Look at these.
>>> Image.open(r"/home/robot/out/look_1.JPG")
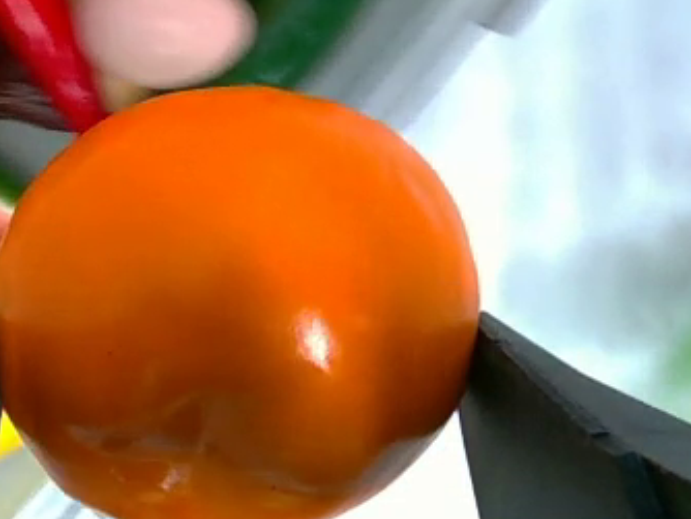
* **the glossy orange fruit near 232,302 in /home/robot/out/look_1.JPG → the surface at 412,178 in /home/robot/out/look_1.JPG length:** 4 centimeters
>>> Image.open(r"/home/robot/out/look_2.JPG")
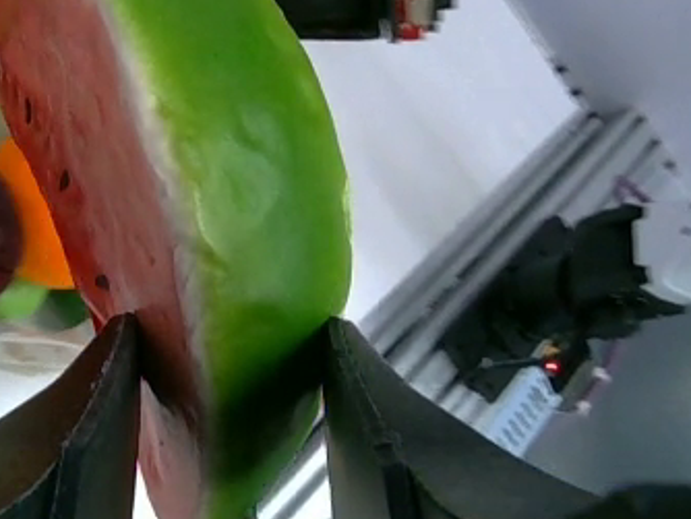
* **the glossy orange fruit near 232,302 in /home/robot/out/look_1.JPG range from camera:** 11 centimeters
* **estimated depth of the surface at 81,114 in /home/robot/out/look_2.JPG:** 13 centimeters
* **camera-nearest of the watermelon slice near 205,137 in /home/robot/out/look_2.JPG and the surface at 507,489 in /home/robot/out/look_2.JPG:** the surface at 507,489 in /home/robot/out/look_2.JPG
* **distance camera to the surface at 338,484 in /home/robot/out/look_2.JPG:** 12 centimeters
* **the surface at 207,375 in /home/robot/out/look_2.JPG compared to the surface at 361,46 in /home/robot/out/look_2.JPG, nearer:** the surface at 207,375 in /home/robot/out/look_2.JPG
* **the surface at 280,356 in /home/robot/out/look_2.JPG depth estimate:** 13 centimeters
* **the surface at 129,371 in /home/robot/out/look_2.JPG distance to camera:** 12 centimeters
